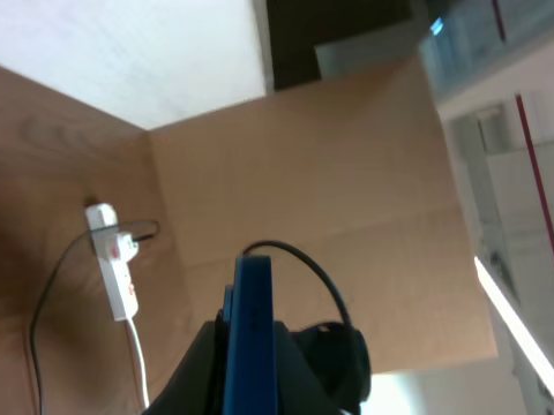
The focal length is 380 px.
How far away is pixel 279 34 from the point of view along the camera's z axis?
0.879 meters

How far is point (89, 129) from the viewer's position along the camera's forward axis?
703 mm

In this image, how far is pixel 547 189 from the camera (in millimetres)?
2797

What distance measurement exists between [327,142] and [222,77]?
350mm

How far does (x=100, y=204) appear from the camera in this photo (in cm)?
68.0

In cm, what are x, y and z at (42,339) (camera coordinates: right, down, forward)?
(-29.5, 16.6, 44.5)

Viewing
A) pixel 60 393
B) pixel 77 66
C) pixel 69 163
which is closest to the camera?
pixel 60 393

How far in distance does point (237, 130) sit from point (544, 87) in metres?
2.626

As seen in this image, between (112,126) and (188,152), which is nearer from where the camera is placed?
(112,126)

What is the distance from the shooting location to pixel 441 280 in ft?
3.281

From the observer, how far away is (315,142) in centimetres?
101.4

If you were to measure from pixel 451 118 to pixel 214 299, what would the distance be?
9.209 ft

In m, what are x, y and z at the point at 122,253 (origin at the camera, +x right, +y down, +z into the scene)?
(-0.260, 0.077, 0.612)

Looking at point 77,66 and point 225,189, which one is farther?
point 225,189

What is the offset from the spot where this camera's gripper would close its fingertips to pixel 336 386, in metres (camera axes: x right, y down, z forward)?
(0.053, 0.102, 0.191)

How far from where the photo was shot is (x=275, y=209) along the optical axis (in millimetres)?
1029

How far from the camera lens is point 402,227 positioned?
1.003 m

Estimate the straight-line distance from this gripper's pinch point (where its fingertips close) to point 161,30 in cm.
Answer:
54.1

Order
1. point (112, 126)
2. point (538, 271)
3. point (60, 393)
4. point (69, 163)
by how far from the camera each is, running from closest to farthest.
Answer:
point (60, 393)
point (69, 163)
point (112, 126)
point (538, 271)

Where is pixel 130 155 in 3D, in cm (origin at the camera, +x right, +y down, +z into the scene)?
(-35.8, -12.9, 89.0)

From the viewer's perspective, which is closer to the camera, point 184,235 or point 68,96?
point 68,96

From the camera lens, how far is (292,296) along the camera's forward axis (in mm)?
1030

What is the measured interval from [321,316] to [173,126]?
0.666m

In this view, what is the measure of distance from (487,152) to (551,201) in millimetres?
571

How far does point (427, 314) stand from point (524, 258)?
2456 mm

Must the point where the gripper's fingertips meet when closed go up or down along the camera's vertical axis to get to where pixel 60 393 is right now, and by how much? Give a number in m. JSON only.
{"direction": "down", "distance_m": 0.206}

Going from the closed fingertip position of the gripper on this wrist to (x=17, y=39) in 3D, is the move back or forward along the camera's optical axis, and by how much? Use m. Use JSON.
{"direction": "forward", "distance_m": 0.352}
